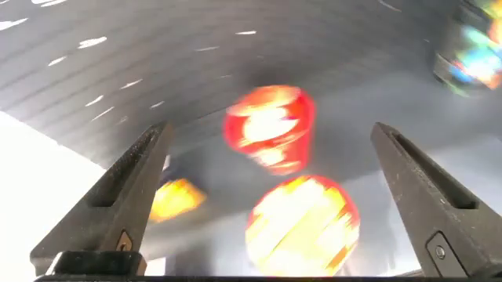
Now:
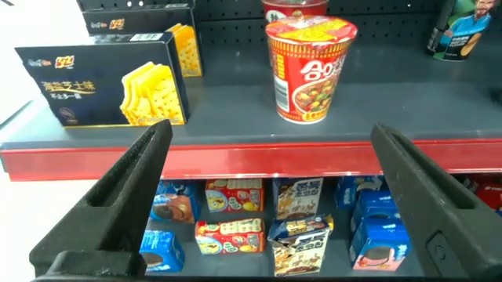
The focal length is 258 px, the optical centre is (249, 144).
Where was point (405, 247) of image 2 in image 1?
hidden
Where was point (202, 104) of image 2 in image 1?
[217, 253]
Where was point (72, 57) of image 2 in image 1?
out of view
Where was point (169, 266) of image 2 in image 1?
out of view
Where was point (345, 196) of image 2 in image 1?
hidden
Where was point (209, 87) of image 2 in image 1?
[216, 219]
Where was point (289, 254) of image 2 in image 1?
out of view
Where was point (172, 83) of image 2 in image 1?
out of view
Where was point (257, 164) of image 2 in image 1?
out of view
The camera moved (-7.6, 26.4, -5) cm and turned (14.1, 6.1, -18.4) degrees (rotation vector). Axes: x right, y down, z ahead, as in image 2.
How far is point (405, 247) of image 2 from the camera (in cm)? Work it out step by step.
In image 1: hidden, so can't triangulate
Depth by eye ≈ 49.7 cm
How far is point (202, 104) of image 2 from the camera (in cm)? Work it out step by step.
In image 1: (217, 253)
Lens distortion: small
Corrected for the turn = (217, 253) rotated by (-14.1, -6.1, 18.4) degrees = (132, 317)
Parallax in y = 317 - 104 = 213 px
Pixels from centre = 317 - 144 = 173 px
Depth = (focal length × move down - pixels from centre × move ahead) / parallax = (258 × 26.4 - 173 × (-5)) / 213 = (6811.2 - (-865)) / 213 = 7676.2 / 213 = 36.0 cm
